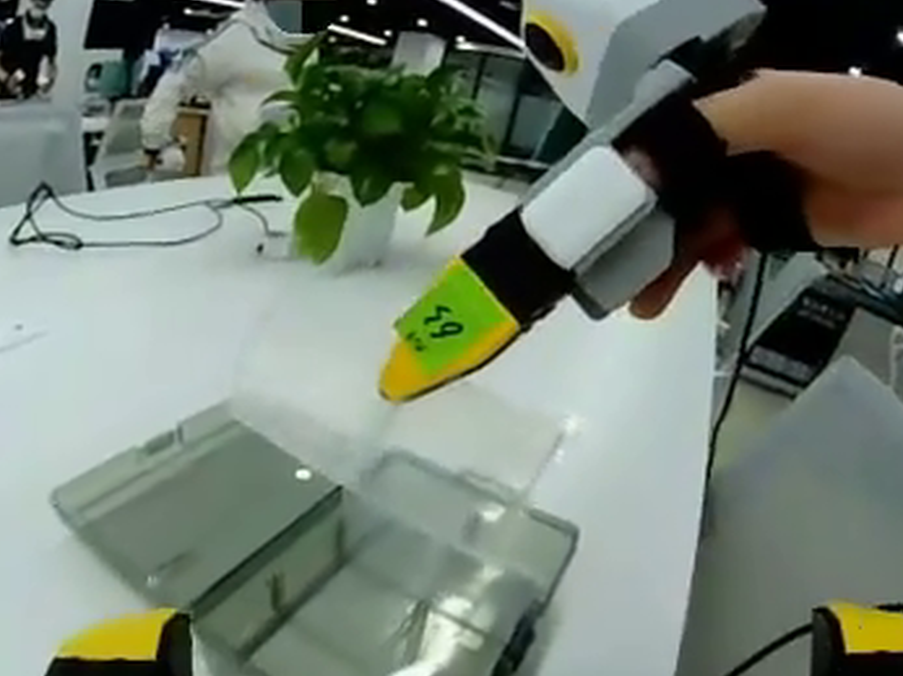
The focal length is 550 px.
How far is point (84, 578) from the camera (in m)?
0.20
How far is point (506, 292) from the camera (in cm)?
14.5
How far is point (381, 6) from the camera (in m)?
4.63
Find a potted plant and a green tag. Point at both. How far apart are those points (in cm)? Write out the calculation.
Potted plant: pixel (365, 144), depth ≈ 61.2 cm
Green tag: pixel (459, 315), depth ≈ 14.9 cm
Difference across the image ≈ 30.5 cm
Depth difference = 61.2 - 14.9 = 46.3 cm
Distance = √(difference across the image² + depth difference²) = √(30.5² + 46.3²) = 55.4 cm
